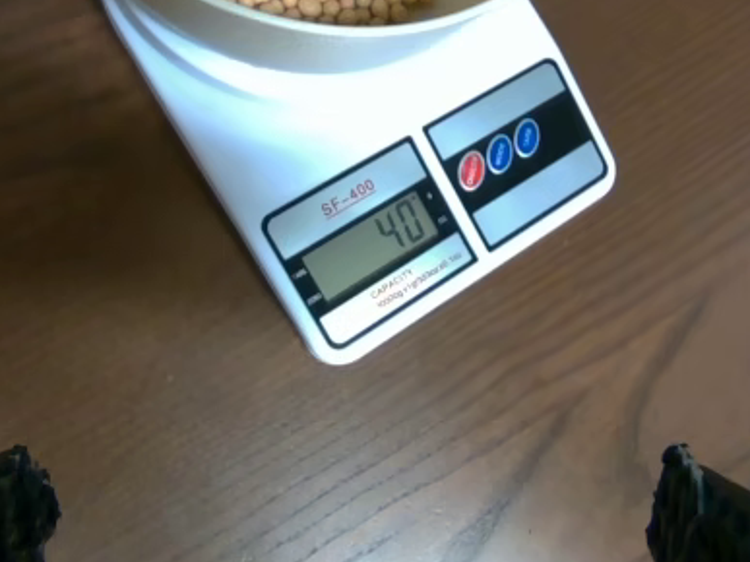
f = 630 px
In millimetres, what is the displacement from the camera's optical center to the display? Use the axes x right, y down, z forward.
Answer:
(15, -16, 237)
